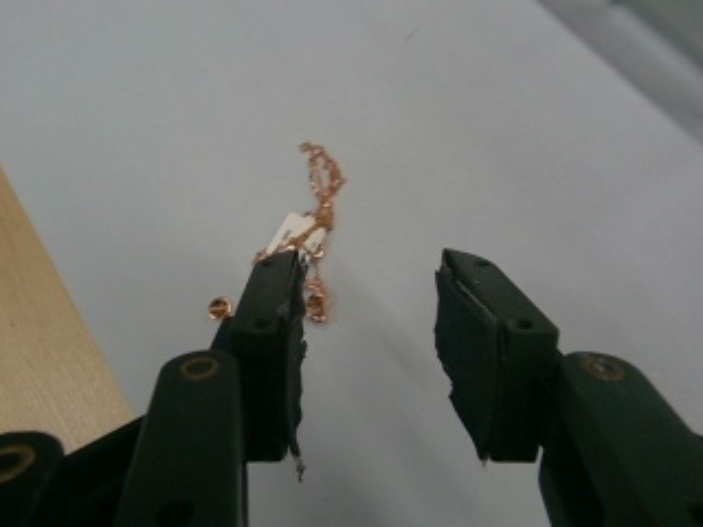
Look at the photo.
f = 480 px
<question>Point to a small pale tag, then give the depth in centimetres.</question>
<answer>x=293, y=229, 16.1 cm</answer>
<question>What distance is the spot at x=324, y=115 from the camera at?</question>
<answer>17.1 cm or so.</answer>
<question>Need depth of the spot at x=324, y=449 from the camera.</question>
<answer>Roughly 14.4 cm from the viewpoint.</answer>
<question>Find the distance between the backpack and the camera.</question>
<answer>I don't see any backpack in this image.</answer>
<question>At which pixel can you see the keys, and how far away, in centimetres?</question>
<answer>I can't find the keys in this picture.</answer>
